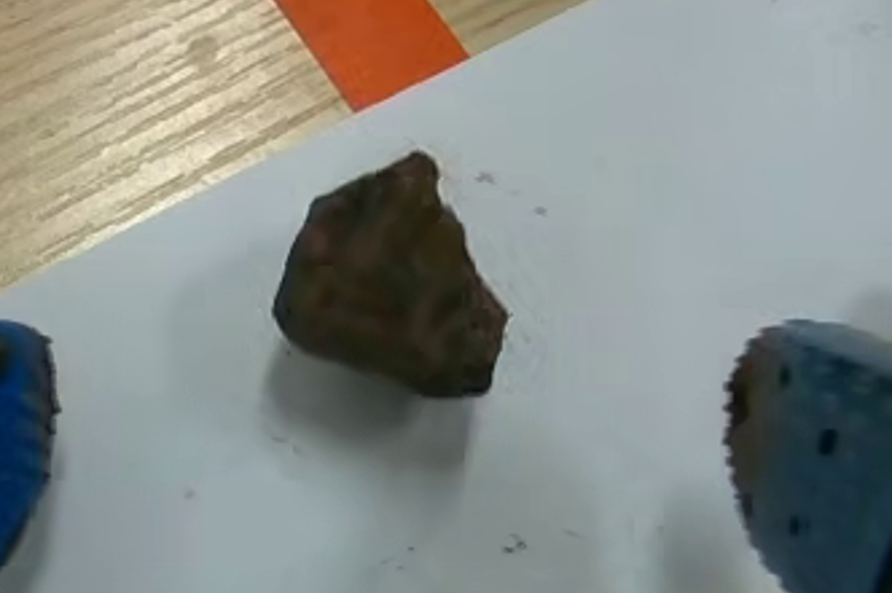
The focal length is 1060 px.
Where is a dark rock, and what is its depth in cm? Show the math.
Pixel: (382, 291)
Endpoints: (331, 191), (428, 395)
Apparent size = √((428 - 331)² + (395 - 191)²) = 226 px
Physical size ≈ 2.6 cm
Depth = focal length · physical size / apparent size = 1060 · 2.6 / 226 = 12.2 cm
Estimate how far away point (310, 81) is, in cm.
14.3
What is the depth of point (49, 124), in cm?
13.6
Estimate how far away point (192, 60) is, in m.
0.142
